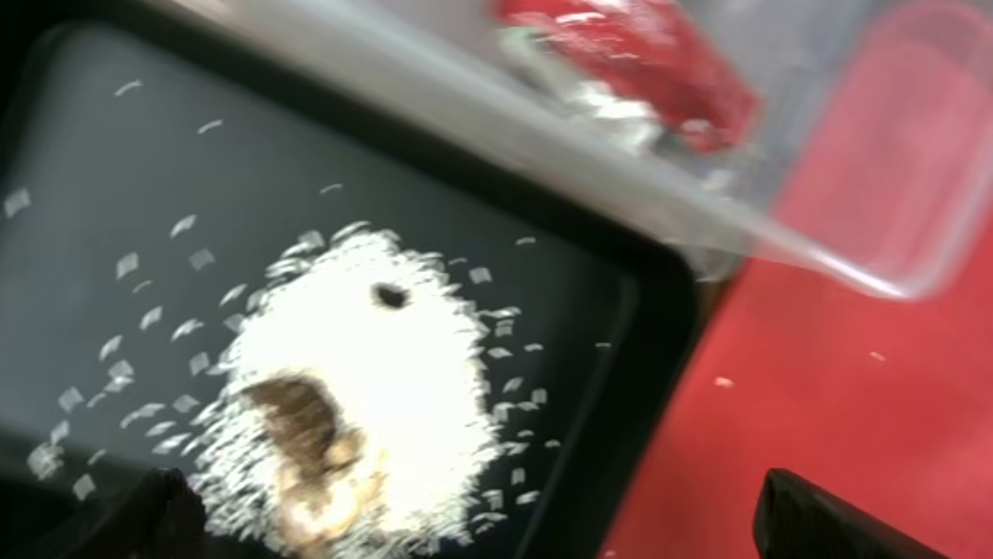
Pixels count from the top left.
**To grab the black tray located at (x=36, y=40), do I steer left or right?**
Should be left.

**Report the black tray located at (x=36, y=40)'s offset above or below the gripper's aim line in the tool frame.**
It's 64 mm up.

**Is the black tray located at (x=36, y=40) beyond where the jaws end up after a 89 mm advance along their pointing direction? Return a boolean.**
True

